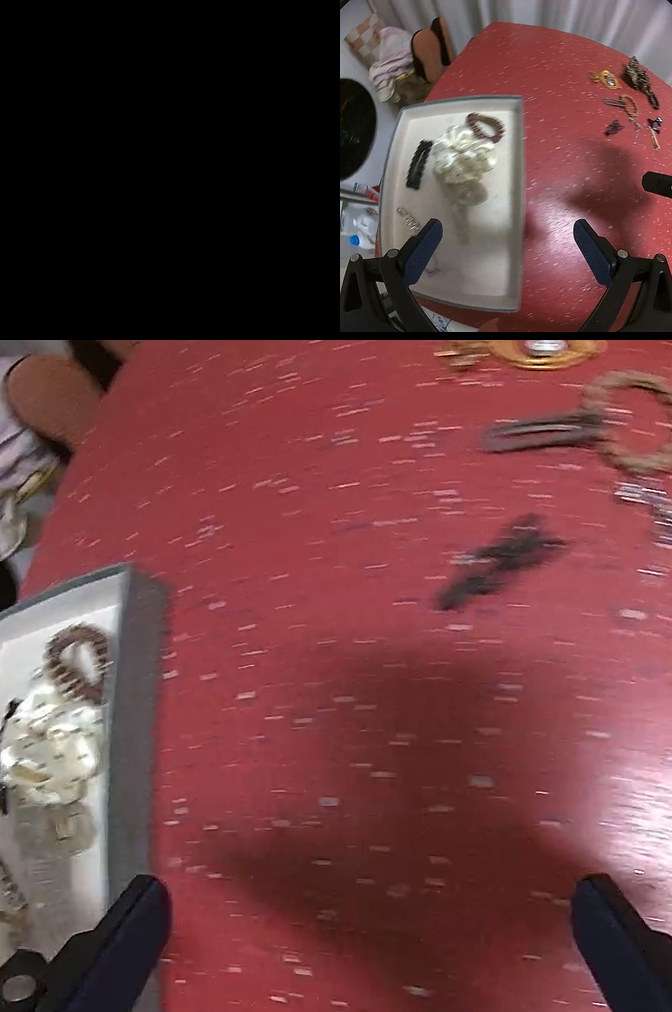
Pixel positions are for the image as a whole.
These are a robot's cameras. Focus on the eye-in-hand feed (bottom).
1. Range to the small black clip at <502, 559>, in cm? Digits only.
18.9
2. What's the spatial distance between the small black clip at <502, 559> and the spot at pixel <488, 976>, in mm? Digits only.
160
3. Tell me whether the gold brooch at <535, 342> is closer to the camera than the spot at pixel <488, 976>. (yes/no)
No.
